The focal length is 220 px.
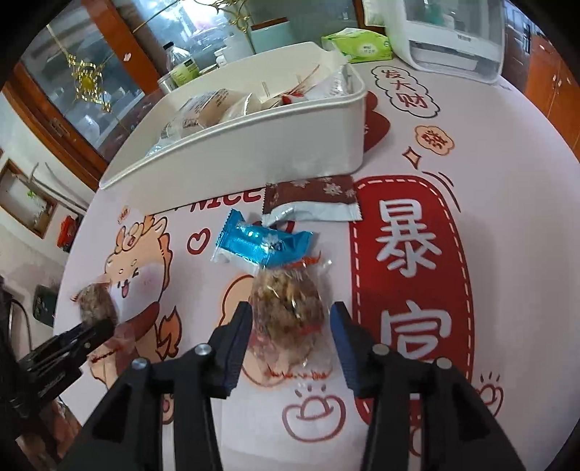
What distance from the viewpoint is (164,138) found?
0.819 feet

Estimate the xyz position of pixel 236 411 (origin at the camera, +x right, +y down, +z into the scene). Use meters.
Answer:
(-0.042, 0.125, 0.134)

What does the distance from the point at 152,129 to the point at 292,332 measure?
370mm

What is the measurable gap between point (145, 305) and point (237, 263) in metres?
0.127

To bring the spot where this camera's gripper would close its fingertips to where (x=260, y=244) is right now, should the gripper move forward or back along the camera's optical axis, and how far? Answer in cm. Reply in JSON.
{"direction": "forward", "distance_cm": 4.1}

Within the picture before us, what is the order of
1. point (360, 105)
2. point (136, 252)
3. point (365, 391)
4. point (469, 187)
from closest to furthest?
point (365, 391) < point (360, 105) < point (469, 187) < point (136, 252)

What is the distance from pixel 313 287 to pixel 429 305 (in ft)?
0.283

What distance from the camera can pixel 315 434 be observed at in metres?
0.114

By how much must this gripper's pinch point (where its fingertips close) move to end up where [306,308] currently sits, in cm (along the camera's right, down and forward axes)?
(0.9, 0.1, 0.8)

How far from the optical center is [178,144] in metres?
0.154

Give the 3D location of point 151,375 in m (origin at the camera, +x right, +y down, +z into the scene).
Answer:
(-0.054, 0.049, 0.063)

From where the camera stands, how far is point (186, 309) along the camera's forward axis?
0.184m

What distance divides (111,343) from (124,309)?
64 mm

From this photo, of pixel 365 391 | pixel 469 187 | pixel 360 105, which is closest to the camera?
pixel 365 391

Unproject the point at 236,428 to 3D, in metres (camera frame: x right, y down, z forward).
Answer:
(-0.042, 0.139, 0.127)

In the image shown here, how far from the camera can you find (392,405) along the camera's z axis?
0.050 metres

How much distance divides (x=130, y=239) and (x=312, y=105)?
11.46 inches

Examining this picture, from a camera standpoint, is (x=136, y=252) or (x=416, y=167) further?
(x=136, y=252)

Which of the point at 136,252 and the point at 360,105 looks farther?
the point at 136,252

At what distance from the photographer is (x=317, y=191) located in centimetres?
18.3

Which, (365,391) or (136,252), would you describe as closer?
(365,391)

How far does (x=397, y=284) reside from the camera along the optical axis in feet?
0.479

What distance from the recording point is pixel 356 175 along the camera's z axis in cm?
19.6

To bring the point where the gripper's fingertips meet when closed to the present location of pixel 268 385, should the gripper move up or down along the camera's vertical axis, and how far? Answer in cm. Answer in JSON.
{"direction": "down", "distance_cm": 6.3}

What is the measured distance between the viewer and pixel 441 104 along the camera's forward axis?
0.217 m

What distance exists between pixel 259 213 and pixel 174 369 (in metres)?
0.162

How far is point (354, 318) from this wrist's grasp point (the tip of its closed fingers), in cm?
4.8
